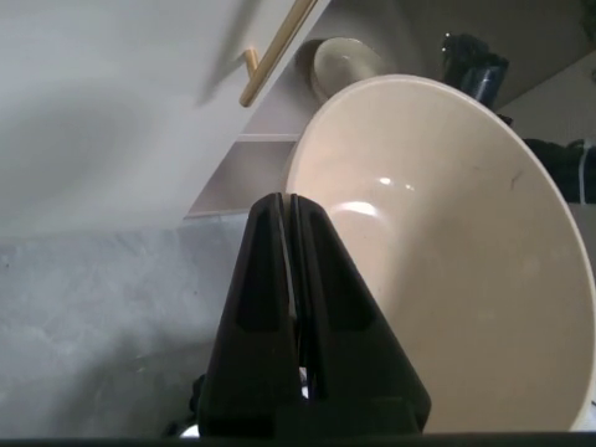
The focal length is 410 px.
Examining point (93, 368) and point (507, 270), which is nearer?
point (507, 270)

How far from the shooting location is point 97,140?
0.367 metres

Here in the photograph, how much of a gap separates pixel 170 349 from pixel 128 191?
36.2cm

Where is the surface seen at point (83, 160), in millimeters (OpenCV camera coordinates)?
(-218, -64, 396)

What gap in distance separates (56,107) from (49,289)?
48.5cm

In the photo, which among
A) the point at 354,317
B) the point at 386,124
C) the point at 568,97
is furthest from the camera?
the point at 568,97

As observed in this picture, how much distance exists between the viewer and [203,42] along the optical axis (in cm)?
28.5

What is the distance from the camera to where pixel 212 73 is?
12.65 inches

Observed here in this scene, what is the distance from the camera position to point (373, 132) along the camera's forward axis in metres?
0.177

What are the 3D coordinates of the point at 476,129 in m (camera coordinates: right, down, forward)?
(0.077, -0.041, 0.188)

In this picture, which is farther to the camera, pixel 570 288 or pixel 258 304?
pixel 570 288

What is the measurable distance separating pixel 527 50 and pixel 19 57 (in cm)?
56.2

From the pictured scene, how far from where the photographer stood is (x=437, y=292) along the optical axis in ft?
0.661

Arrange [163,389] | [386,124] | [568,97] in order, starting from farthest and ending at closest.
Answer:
[163,389]
[568,97]
[386,124]

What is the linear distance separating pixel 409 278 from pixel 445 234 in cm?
2.8

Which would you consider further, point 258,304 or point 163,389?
point 163,389

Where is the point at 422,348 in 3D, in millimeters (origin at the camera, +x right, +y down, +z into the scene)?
(56, 57, 191)

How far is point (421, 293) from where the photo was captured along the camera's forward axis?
20.2 centimetres

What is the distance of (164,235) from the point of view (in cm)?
78.8

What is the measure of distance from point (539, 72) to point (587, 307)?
460mm

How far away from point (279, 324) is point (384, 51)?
66.1 centimetres

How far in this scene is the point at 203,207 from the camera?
2.364ft

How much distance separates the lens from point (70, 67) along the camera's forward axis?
0.264m
